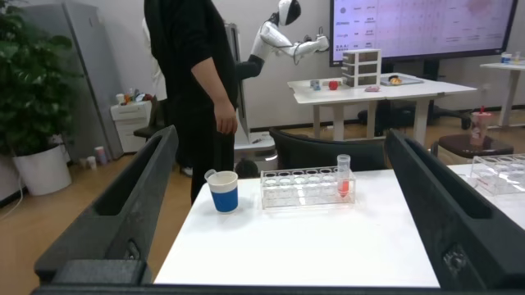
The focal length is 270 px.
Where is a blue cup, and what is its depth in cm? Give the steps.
Location: (223, 179)
Edge pixels: (221, 172), (222, 212)
Apparent span = √((222 − 221)² + (212 − 172)²) = 40 px
Actual span ≈ 10.3 cm
Depth = focal length × actual span / apparent span = 270 × 10.3 / 40 = 69.5 cm
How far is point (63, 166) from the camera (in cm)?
257.1
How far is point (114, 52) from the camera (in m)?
3.30
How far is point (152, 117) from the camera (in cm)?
288.2
